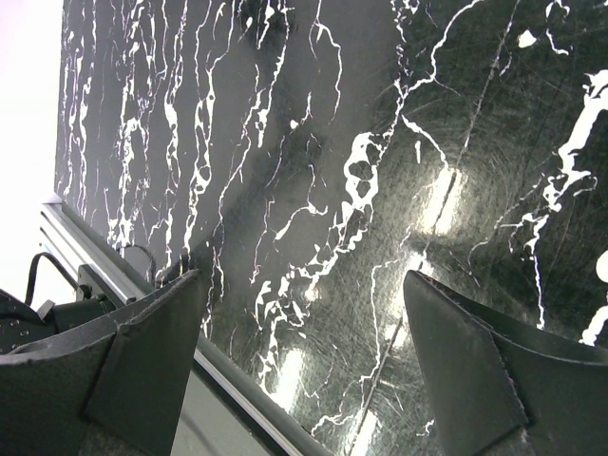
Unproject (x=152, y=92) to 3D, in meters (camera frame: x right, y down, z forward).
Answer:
(-0.153, -0.137, 0.363)

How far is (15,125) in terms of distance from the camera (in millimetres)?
552

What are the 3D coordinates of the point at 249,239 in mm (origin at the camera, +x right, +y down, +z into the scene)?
(-44, 6, 282)

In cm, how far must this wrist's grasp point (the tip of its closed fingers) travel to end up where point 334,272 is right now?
8.5

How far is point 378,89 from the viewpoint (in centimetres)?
20.5

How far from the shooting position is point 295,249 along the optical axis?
0.252 m

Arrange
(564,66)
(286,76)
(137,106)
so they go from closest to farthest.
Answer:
(564,66) → (286,76) → (137,106)

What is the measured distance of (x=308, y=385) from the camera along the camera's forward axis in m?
0.252

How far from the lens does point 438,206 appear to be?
18.7 centimetres

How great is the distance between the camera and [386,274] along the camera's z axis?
8.19 inches

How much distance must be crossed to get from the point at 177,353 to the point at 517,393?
0.094m

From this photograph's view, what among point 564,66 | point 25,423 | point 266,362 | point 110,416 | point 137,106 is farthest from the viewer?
point 137,106

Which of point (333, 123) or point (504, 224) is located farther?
point (333, 123)

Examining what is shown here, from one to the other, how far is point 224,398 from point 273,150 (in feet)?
0.704

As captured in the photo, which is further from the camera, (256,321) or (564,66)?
(256,321)

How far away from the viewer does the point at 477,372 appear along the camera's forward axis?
0.087m

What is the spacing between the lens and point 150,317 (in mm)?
98

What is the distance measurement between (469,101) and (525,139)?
0.031 meters

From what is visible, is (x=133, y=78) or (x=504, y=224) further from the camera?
(x=133, y=78)

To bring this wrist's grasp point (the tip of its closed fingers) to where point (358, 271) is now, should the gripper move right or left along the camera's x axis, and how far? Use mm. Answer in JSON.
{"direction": "right", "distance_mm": 32}

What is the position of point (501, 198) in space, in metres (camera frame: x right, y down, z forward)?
(0.088, -0.015, 0.168)

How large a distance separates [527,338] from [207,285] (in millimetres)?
278

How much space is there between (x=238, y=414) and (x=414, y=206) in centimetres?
22.9

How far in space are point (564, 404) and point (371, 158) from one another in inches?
6.58

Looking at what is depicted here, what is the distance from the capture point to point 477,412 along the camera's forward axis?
87mm

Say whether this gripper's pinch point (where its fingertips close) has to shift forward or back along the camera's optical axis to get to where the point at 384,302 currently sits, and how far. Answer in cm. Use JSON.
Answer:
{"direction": "forward", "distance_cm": 6.1}

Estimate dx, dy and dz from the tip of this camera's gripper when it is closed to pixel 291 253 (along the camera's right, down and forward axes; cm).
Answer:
(-1.0, -0.5, 10.5)
